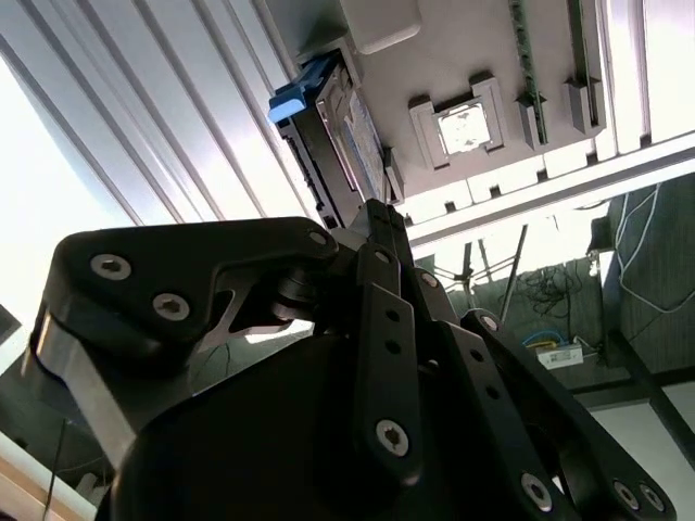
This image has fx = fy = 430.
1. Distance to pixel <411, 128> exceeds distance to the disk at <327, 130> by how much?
About 5.5 inches.
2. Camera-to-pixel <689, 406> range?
About 60.3 inches.
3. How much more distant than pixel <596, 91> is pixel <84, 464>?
About 62.0 inches.
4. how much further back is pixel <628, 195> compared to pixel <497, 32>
About 37.2 inches.
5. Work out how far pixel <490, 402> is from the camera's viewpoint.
About 3.1 inches.
